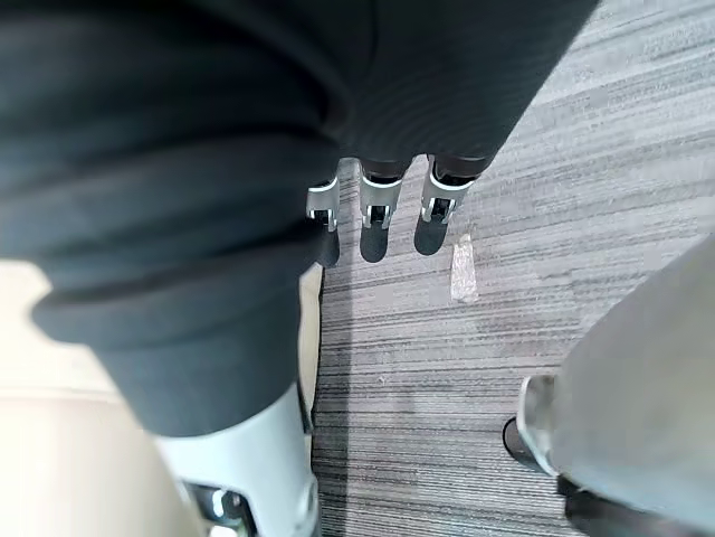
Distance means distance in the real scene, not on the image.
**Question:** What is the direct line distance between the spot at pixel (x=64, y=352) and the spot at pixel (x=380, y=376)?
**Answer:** 0.385 metres

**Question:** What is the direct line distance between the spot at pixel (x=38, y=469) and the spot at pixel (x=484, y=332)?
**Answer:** 0.485 metres

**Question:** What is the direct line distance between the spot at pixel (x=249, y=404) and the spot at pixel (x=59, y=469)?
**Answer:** 0.285 metres

